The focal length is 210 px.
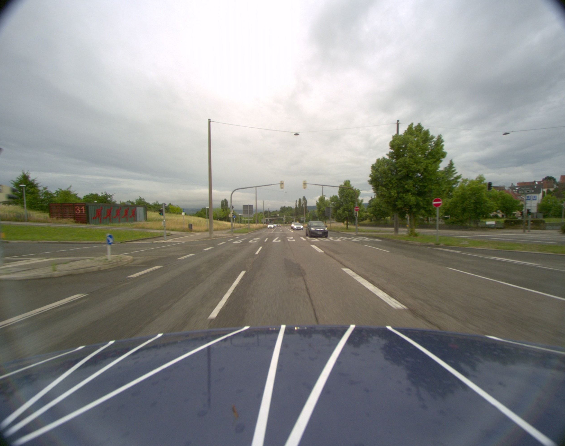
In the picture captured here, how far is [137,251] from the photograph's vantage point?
12413 millimetres

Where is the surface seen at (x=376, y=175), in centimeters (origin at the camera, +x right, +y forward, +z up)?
(776, 1673, 391)

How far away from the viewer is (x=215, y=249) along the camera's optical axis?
43.8 feet

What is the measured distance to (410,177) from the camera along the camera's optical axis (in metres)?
16.7

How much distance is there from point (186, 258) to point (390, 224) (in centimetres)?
5882

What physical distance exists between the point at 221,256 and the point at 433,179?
16180mm

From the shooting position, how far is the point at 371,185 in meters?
17.5

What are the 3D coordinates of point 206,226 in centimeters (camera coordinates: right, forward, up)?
(-1426, 3885, -58)

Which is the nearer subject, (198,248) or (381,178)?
(198,248)

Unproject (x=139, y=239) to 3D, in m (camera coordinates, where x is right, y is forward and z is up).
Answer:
(-11.97, 17.33, -1.42)

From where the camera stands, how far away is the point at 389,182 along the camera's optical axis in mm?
16797

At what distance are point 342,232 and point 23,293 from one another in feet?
94.7

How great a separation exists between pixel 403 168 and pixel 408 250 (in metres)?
8.10

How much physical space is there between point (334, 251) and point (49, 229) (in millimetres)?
25960

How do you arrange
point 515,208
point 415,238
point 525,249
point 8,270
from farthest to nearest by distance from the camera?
point 515,208, point 415,238, point 525,249, point 8,270

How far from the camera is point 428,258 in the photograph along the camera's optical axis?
878cm

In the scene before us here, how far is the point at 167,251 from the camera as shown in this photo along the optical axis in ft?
41.1

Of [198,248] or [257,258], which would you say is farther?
[198,248]

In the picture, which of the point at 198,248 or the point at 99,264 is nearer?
the point at 99,264

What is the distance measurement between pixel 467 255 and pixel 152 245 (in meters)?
19.1

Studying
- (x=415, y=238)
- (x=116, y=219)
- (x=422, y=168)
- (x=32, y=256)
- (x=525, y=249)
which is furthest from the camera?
(x=116, y=219)

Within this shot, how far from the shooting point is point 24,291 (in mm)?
5328

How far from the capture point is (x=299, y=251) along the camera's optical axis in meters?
11.2
